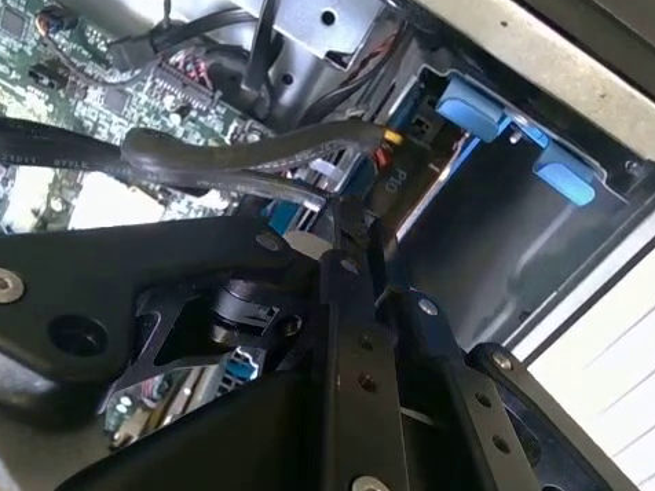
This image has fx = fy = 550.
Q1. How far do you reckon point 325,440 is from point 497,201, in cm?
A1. 17.6 centimeters.

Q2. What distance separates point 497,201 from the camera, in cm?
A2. 22.4 centimeters.

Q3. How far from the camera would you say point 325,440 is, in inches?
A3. 2.7 inches.

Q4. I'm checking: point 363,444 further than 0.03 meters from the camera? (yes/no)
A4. Yes.

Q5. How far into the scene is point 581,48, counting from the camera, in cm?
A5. 11.7 centimeters.

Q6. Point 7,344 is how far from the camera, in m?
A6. 0.063 meters.

